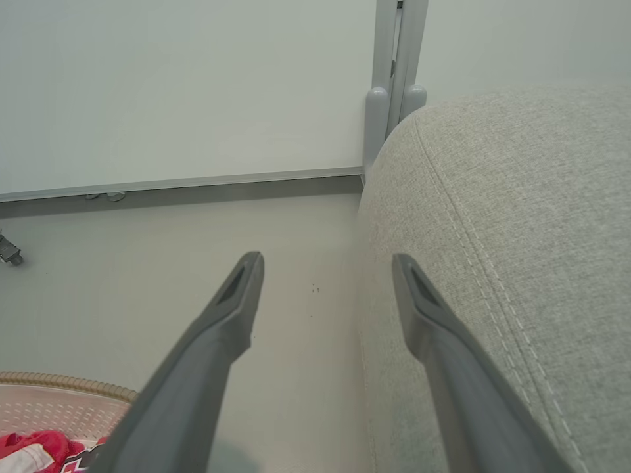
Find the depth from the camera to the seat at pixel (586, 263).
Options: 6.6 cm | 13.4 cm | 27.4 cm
13.4 cm
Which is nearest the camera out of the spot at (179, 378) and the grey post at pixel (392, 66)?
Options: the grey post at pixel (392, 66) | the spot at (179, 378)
the spot at (179, 378)
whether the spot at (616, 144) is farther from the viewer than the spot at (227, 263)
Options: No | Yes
No
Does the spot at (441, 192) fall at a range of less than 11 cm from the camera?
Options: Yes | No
No
